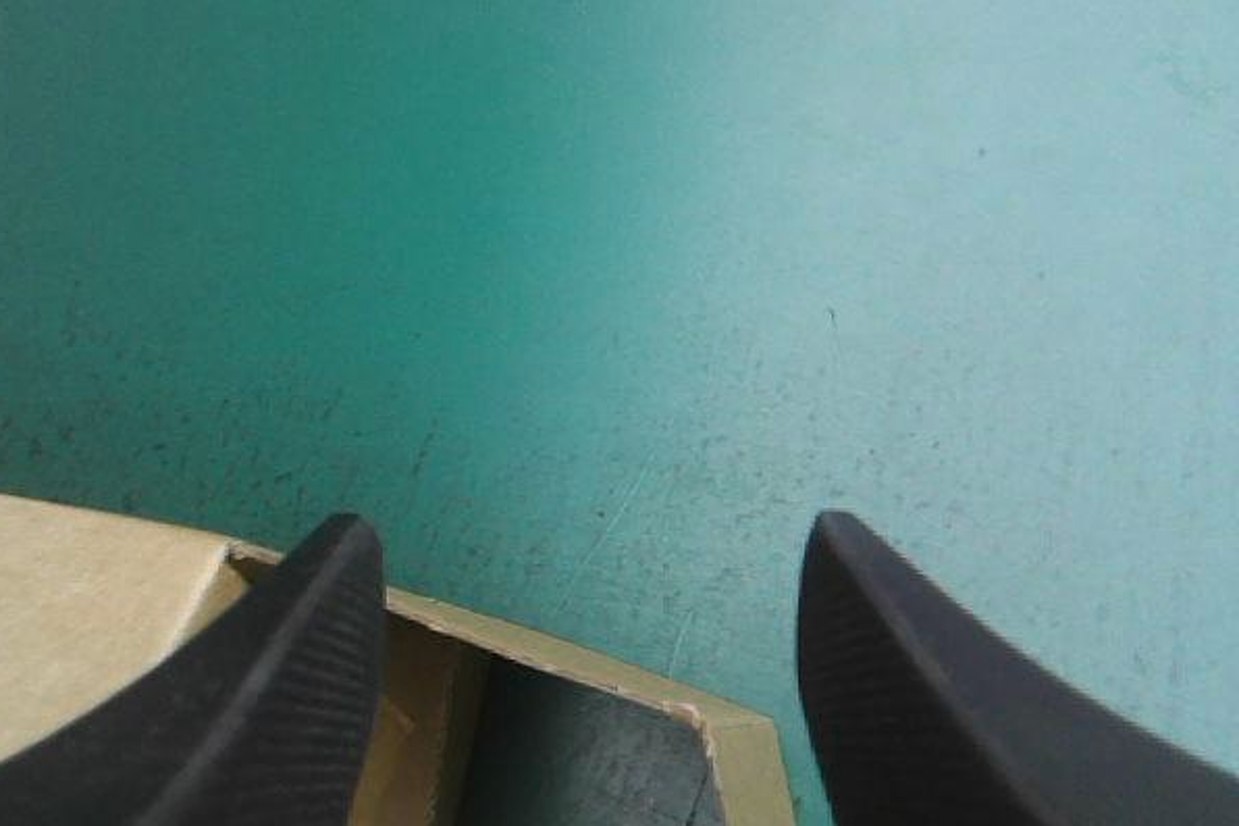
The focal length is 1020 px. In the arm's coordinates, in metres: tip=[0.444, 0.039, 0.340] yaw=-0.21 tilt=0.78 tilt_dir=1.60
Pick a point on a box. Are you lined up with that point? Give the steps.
Box: at (44, 604)
Going straight down, the gripper lands at: (737, 695)
Gap right in the image ≈ -0.140 m
Gap up in the image ≈ 0.010 m
Image right, in the arm's axes = (cos(yaw), sin(yaw)) = (cos(-0.21), sin(-0.21)) = (0.978, -0.208)
Image up, in the arm's axes = (-sin(yaw), cos(yaw)) = (0.208, 0.978)
Move = gap right · image right + gap up · image up = -0.140 · (0.978, -0.208) + 0.010 · (0.208, 0.978) = (-0.135, 0.039) m
Target = tip + move = (0.444, 0.039) + (-0.135, 0.039) = (0.309, 0.078) m
Distance to move = √((-0.135)² + 0.039²) = 0.141 m
Lined up (within 0.02 m)? 0.141 ≥ 0.02, so no
